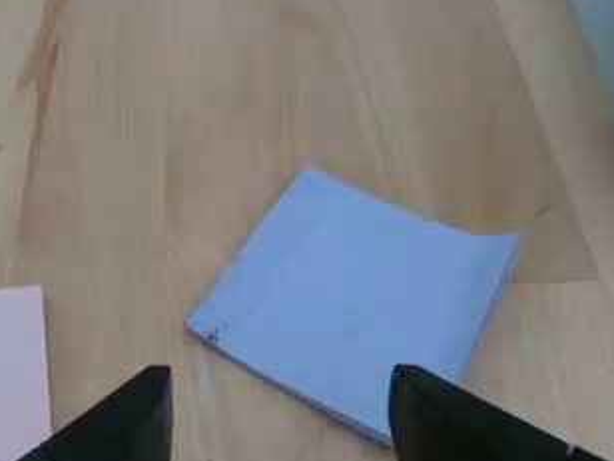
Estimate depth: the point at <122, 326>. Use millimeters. 189 millimeters.
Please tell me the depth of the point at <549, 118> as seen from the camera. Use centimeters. 26.0 centimeters.
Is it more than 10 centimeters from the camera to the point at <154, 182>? Yes.
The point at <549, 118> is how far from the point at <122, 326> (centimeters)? 17.7 centimeters.
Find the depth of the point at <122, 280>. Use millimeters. 198 millimeters.
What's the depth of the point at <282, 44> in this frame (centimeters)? 27.2 centimeters.
